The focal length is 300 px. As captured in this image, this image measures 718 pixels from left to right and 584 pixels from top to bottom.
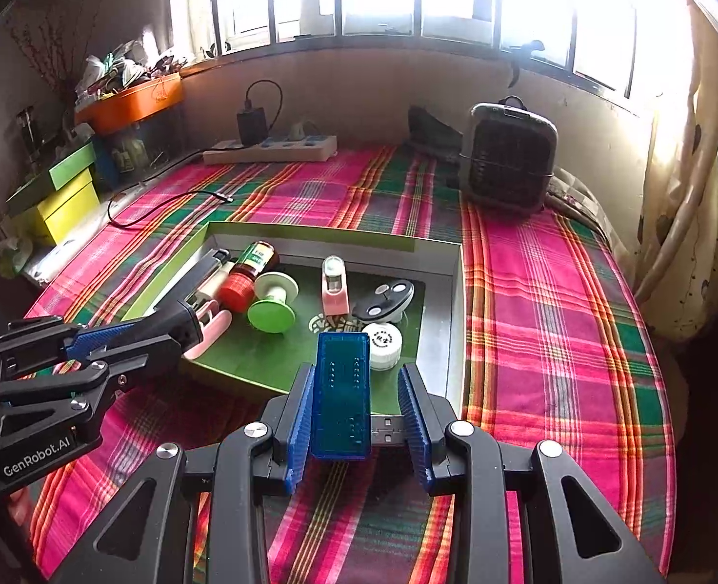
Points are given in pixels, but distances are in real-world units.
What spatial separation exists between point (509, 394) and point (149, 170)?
2.439ft

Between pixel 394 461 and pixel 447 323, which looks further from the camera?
pixel 447 323

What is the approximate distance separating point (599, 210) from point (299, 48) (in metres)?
0.598

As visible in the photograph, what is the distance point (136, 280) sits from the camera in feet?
0.868

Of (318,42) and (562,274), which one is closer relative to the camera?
(562,274)

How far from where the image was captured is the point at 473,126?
0.297 meters

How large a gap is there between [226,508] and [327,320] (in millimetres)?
178

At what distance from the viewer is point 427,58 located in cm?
38.8

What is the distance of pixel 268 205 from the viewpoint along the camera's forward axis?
35.4cm

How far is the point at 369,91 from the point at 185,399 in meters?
0.537

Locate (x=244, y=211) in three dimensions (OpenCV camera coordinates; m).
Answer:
(-0.143, -0.101, 0.346)

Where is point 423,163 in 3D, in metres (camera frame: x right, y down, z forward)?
(0.107, -0.212, 0.456)

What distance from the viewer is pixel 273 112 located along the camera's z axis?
0.515 meters

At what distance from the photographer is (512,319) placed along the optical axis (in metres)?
0.224

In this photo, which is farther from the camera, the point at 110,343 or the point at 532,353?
the point at 532,353

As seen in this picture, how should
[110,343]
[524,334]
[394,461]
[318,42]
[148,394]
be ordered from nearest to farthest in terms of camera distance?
1. [110,343]
2. [394,461]
3. [148,394]
4. [524,334]
5. [318,42]

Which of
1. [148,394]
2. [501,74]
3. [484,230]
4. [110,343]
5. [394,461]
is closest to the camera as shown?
[110,343]

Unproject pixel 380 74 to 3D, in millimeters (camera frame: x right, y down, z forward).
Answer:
(40, -383, 430)

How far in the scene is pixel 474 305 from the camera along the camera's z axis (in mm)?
234

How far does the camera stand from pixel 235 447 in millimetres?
69

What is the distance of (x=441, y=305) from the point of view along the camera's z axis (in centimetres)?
23.0

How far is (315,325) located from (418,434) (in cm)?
15.0

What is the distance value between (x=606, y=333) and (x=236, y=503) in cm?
30.3
